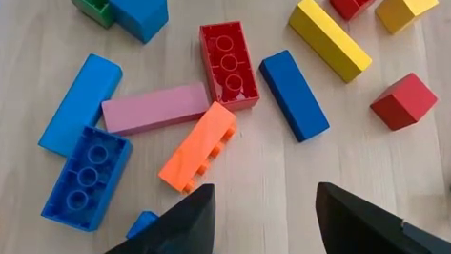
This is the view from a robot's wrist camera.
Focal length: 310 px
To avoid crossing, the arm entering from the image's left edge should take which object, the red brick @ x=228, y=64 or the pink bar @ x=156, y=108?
The pink bar.
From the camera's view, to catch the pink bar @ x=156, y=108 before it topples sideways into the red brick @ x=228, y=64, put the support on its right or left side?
Right.
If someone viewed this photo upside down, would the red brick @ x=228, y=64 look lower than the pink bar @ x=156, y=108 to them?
Yes.
